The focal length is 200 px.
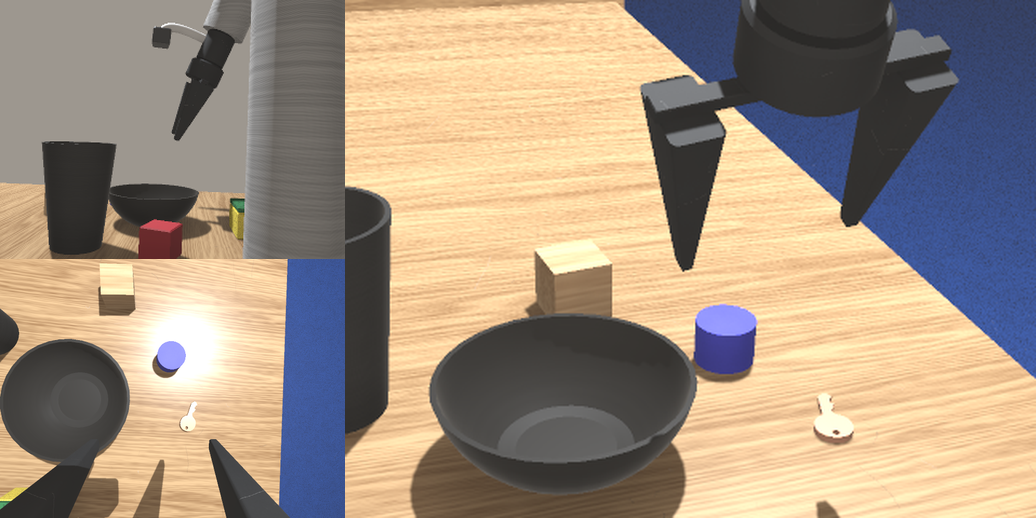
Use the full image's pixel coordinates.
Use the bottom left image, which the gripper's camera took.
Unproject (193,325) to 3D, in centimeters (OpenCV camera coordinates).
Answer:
(2.9, -8.7, 27.5)

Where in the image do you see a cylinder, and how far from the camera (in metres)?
(170,356), 0.242 metres

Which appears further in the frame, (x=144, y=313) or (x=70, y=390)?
(x=144, y=313)

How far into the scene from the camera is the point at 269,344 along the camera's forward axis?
288 mm

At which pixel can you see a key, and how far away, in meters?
(188, 418), 0.261 meters

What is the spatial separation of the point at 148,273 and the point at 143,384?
0.492 feet

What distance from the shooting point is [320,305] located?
124.0 centimetres

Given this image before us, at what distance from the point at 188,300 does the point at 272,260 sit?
0.476 feet

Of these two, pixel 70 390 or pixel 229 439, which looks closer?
pixel 70 390

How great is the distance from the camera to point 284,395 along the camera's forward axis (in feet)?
3.826

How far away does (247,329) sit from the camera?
285mm

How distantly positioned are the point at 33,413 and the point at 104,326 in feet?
0.437

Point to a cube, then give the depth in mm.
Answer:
[117, 286], 228 mm

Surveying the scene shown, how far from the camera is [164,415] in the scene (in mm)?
261

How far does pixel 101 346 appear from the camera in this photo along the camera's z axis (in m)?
0.257

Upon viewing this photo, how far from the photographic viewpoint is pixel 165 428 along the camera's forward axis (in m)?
0.260

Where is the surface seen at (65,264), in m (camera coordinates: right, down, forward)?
(-0.138, -0.160, 0.258)

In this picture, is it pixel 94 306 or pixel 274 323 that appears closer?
pixel 94 306

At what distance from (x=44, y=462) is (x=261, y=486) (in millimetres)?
280

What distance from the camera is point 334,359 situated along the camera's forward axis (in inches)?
48.27

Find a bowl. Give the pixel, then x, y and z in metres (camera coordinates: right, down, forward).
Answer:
(64, 398), at (-0.131, 0.013, 0.243)
